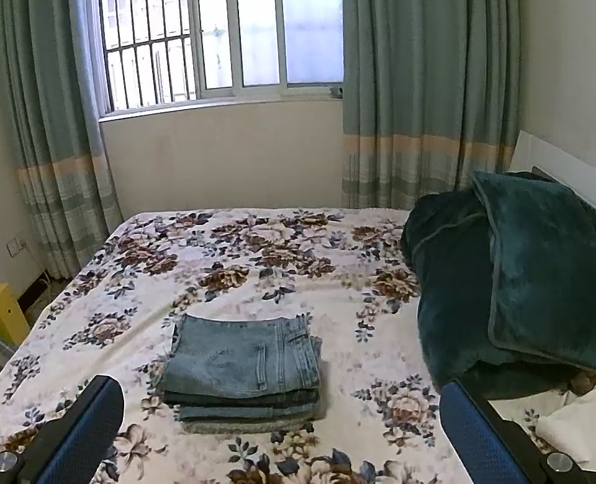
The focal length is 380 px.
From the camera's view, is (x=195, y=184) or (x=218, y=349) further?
(x=195, y=184)

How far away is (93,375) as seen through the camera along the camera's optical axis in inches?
35.41

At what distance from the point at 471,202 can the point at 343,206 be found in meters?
0.94

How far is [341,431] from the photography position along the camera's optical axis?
781 mm

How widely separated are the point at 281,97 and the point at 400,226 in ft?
2.89

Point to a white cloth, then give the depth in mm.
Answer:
(578, 422), 618 mm

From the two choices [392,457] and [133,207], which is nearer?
[392,457]

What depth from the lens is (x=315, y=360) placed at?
2.485 feet

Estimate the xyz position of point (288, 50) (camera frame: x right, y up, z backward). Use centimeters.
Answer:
(-4.0, 100.6, -182.6)

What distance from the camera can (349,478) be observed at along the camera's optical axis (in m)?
0.67

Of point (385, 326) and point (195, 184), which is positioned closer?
point (385, 326)

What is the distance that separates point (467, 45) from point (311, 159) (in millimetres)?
994

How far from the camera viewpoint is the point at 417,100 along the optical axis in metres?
1.67

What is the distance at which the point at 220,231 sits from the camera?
161.9 centimetres

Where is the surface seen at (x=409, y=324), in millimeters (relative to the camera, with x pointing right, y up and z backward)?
(333, -242, -1083)

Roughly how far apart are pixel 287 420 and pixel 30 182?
82.32 inches

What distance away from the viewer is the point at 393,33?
1.56m

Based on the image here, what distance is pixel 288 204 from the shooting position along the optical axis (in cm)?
205.6
